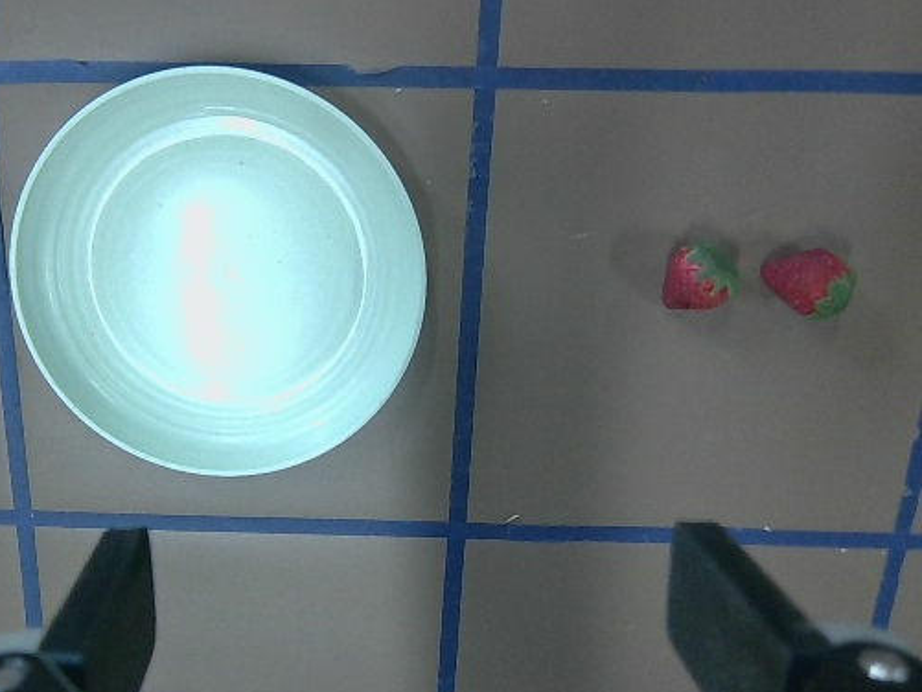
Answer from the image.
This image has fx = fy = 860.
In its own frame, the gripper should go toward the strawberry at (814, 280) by 0.196 metres to the right and 0.014 metres up.
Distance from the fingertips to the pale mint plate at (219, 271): 0.283 metres.
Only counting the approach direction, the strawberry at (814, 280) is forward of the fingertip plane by 0.245 metres.
